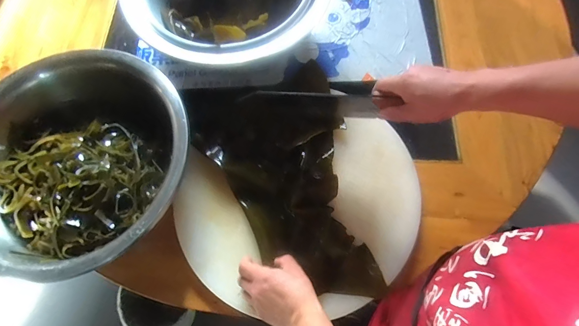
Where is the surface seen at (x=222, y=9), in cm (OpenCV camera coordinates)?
(-14.2, -32.9, 71.9)

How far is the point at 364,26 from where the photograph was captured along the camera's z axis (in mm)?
785

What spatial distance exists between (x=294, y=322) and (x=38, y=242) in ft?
1.488

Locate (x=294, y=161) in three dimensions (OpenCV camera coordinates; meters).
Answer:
(0.010, -0.003, 0.658)

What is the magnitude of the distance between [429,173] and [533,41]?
0.438 meters

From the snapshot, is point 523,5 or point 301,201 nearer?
point 301,201

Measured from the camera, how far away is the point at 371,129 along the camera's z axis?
0.667 m

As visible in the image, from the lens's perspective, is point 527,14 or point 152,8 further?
point 527,14

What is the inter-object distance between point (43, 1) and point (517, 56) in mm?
1212

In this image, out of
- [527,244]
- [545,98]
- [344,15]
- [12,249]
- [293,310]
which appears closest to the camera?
[527,244]

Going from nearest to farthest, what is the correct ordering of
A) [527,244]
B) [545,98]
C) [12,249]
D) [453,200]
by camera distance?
[527,244], [545,98], [12,249], [453,200]

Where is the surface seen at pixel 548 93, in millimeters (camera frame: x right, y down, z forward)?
(297, -79, 386)

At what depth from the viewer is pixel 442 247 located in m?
0.628

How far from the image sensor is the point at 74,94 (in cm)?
63.7

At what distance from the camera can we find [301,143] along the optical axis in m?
0.655

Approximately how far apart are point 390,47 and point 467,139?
26.3cm

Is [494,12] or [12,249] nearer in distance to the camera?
[12,249]

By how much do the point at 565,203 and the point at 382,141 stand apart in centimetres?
125.5

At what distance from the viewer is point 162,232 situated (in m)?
0.618

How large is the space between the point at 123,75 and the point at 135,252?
13.16 inches

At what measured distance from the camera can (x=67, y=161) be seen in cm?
59.3

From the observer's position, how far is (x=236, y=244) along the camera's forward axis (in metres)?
0.617

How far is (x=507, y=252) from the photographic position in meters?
0.354
